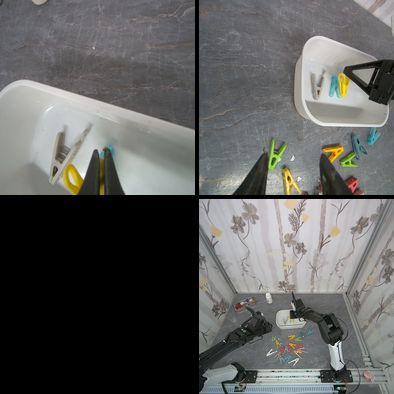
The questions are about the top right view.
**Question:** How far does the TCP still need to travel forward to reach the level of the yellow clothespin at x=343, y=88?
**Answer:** 7.3 in

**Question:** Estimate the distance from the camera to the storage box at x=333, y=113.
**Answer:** 10.9 in

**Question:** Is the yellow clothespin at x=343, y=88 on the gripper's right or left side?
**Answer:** right

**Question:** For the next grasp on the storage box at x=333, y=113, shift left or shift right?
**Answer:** right

